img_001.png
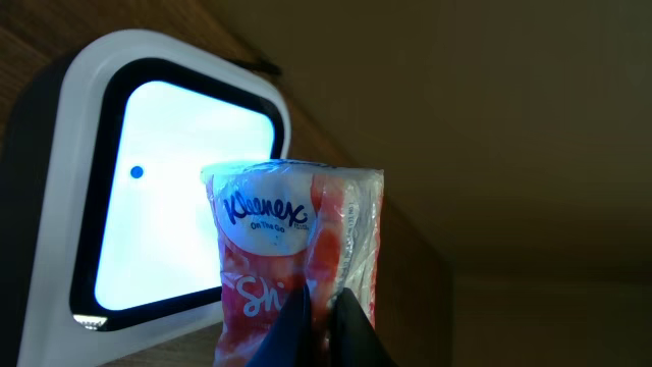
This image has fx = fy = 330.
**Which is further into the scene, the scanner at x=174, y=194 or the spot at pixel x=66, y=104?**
the scanner at x=174, y=194

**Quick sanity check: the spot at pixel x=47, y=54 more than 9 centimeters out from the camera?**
yes

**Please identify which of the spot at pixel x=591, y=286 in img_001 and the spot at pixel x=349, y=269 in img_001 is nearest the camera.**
the spot at pixel x=349, y=269 in img_001

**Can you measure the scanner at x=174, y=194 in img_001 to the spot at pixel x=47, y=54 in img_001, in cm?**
10.2 centimeters

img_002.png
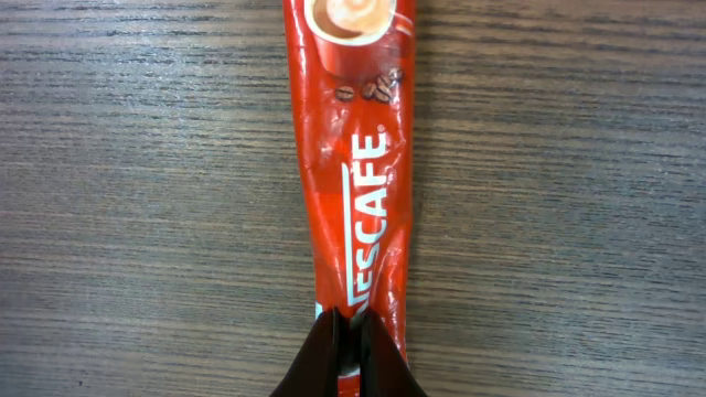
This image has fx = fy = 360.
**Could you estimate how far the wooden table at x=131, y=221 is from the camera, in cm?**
10.3 centimeters

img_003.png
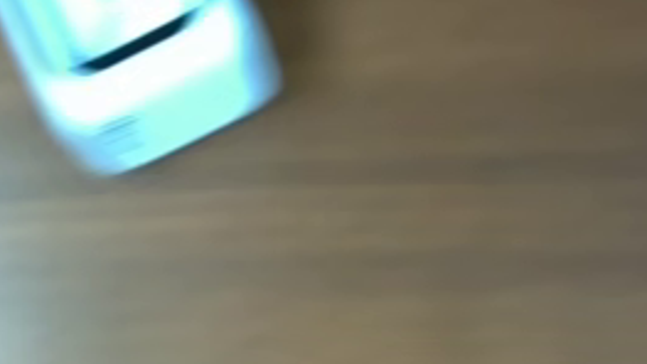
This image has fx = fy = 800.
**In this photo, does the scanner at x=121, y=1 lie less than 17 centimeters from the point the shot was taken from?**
no

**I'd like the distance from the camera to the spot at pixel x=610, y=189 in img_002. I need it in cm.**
9.1 centimeters

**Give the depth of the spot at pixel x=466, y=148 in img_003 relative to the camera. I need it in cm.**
38.7 centimeters

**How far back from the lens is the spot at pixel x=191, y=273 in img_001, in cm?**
12.4 centimeters

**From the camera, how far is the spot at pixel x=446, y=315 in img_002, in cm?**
10.2 centimeters

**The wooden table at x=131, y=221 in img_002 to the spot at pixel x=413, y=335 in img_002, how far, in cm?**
8.9 centimeters

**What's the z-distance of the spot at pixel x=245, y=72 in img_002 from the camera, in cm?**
9.1 centimeters

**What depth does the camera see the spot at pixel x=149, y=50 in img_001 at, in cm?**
9.4 centimeters

